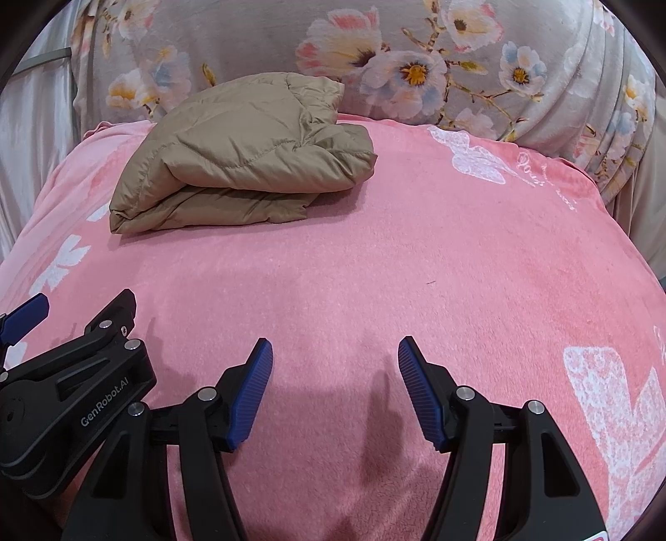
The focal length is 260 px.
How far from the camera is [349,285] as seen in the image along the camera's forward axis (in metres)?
0.180

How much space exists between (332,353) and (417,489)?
9.0cm

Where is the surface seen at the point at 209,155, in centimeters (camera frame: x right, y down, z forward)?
(-10.2, -10.1, 17.5)

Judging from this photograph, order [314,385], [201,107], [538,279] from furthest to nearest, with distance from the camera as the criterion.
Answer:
[201,107]
[538,279]
[314,385]

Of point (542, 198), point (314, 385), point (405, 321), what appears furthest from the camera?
point (542, 198)

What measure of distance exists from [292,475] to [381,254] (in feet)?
0.554

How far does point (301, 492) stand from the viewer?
0.088 m

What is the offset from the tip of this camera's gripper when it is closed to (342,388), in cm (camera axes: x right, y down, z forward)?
(0.3, 2.1, -0.1)

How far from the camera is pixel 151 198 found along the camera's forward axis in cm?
18.6

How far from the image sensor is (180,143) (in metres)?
0.175

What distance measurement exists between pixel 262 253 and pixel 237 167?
0.074 metres

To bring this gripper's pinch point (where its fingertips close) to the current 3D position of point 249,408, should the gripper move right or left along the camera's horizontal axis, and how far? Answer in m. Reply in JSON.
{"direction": "left", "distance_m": 0.032}

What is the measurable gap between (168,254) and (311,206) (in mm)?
149

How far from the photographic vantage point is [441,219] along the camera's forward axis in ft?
0.826

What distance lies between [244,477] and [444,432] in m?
0.095

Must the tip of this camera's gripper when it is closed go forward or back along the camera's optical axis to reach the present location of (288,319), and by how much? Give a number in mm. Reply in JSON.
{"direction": "forward", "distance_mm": 29}

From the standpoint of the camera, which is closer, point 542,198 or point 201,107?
point 201,107

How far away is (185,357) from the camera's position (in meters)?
0.133

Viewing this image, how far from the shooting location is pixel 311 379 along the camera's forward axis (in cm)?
13.1

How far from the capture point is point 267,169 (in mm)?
188

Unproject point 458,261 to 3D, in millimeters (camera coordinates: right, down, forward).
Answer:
(107, -15, 204)

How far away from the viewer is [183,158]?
0.556 feet

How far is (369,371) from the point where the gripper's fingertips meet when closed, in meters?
0.024

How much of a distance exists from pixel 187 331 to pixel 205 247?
88mm

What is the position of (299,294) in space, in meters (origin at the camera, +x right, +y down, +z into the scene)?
(-0.023, 0.010, 0.172)

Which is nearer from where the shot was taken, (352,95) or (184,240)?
(184,240)

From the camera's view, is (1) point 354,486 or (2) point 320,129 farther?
(2) point 320,129
